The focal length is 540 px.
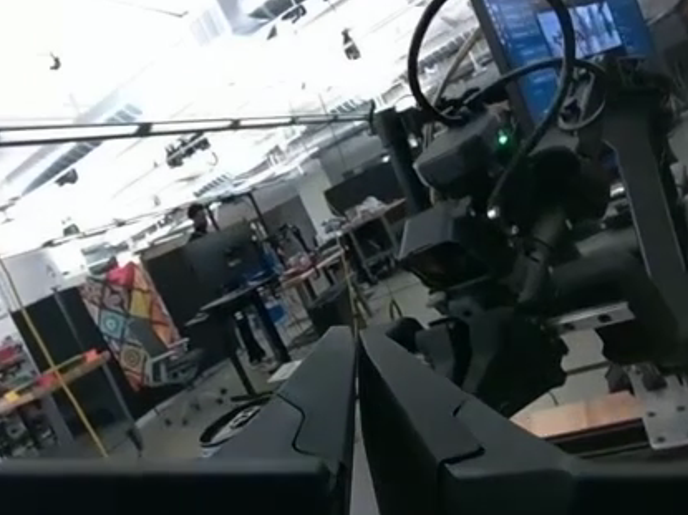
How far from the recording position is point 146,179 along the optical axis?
5.132 metres

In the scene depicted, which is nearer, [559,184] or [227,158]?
[559,184]

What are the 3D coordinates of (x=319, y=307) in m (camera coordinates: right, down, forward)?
(-0.216, 0.419, 4.532)

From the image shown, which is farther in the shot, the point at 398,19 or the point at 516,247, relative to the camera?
the point at 398,19

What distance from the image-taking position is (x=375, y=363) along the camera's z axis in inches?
3.45

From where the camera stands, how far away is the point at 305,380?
0.260ft

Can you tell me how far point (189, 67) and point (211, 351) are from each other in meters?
2.568

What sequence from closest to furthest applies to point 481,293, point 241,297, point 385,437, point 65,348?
point 385,437 < point 481,293 < point 241,297 < point 65,348

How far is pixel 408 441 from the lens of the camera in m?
0.070

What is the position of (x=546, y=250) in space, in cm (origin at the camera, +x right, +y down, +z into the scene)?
(13.4, -0.4, 36.6)

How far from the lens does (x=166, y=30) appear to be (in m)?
3.925

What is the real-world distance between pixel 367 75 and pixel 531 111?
179.70 inches

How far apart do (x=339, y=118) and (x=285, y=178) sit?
83.3cm

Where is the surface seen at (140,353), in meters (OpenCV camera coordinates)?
(-1.984, 0.935, 5.087)

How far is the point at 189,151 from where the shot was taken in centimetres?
525.3

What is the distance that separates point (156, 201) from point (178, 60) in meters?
1.545

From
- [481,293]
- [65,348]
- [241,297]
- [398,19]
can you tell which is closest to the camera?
[481,293]

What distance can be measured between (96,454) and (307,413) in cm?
421.8

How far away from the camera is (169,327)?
523.3 cm

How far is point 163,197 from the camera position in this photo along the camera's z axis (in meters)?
5.181

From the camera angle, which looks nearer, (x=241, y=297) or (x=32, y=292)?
(x=241, y=297)

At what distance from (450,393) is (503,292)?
10.40 inches

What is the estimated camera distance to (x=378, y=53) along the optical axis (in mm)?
5159
